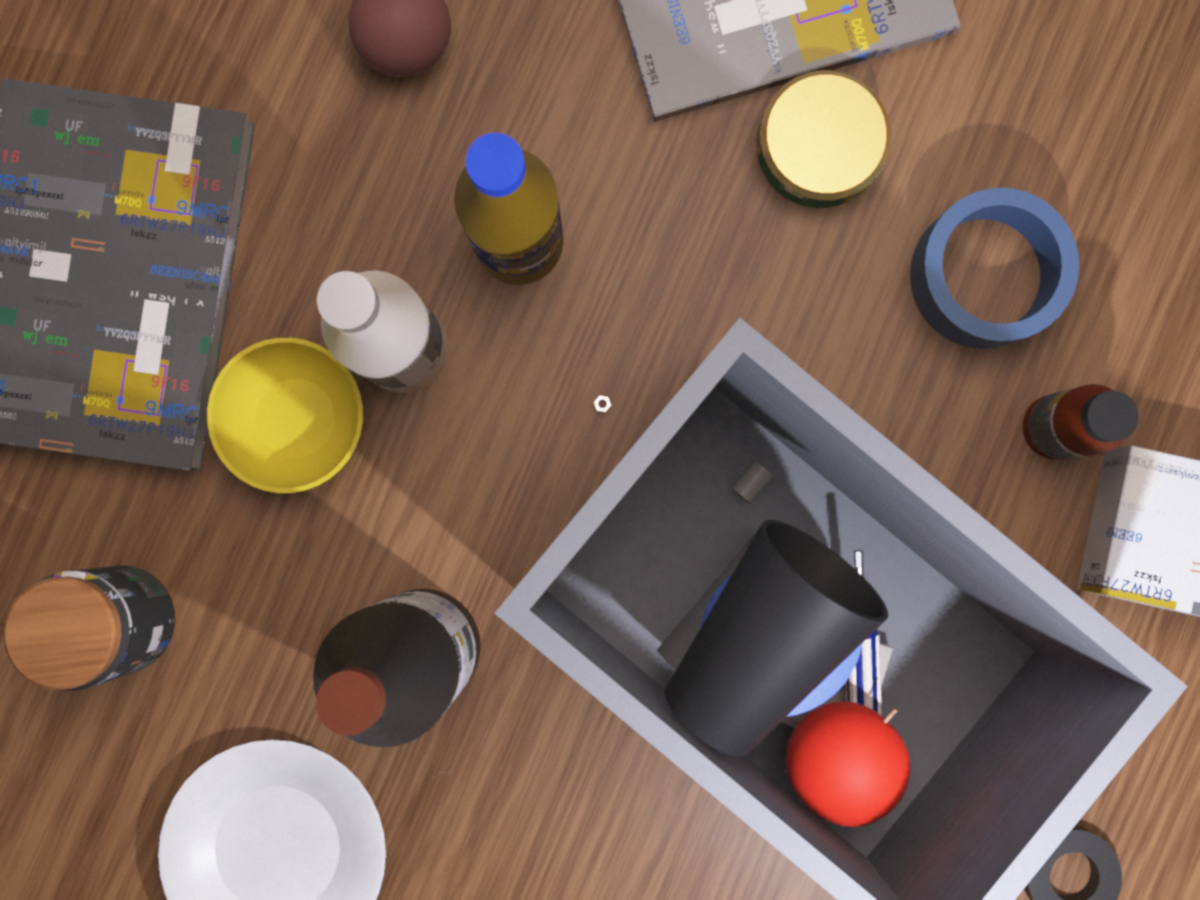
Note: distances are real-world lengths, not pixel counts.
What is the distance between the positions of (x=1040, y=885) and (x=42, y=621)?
2.104ft

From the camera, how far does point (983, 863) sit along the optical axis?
823 millimetres

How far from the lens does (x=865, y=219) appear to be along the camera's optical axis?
102.5cm

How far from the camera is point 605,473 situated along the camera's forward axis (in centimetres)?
101.8

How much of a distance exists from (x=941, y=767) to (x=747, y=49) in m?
0.489

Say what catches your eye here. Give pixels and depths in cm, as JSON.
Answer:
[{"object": "bottle", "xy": [1079, 422], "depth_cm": 92.1}]

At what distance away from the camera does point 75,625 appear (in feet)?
2.923

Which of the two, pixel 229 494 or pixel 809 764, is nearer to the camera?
pixel 809 764

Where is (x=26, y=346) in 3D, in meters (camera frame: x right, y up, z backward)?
(-0.371, 0.067, -0.993)

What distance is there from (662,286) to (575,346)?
7.1 cm

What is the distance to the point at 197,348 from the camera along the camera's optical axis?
3.259ft

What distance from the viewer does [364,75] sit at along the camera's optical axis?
1.029m

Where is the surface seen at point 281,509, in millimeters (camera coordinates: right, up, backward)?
(-211, -39, -1017)

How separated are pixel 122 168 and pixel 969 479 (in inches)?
23.30

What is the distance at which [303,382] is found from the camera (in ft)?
3.335

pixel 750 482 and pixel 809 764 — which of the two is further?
pixel 750 482

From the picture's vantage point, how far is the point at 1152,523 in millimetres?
966

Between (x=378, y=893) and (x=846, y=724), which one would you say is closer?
(x=846, y=724)
